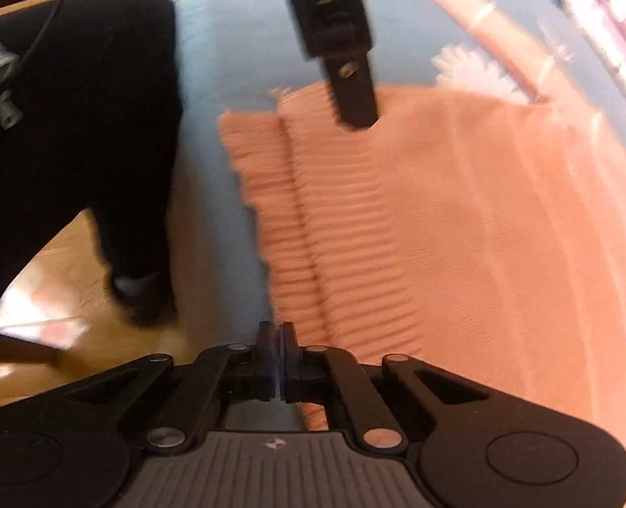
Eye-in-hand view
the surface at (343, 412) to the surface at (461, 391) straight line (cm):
3.1
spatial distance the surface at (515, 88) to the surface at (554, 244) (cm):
21.6
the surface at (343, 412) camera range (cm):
7.2
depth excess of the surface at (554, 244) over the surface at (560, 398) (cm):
4.6
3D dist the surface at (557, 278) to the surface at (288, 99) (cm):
29.2
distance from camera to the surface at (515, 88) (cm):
38.4
